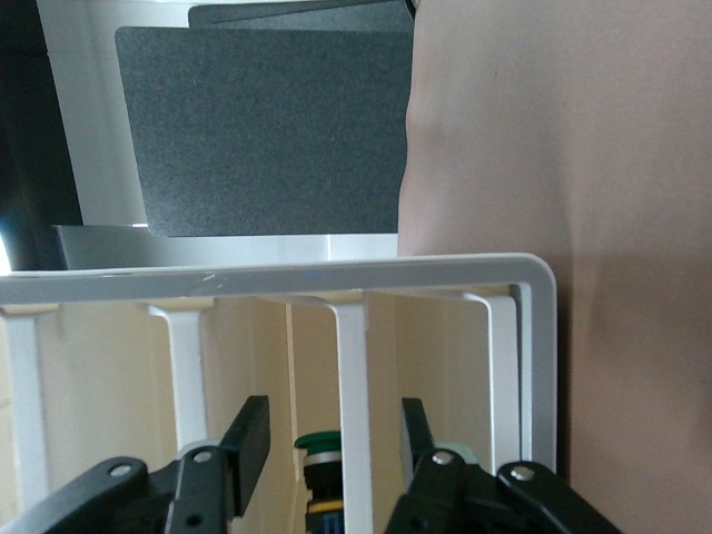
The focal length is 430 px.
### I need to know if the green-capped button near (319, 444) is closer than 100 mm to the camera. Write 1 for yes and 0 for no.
0

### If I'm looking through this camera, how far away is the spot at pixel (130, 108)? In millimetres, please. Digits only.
2397

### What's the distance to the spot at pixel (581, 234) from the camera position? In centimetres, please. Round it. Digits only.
17

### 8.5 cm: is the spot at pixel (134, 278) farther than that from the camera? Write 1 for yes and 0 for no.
1

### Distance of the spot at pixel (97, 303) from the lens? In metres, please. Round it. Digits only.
0.17

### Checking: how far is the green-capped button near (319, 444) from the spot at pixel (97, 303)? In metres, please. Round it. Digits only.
0.15

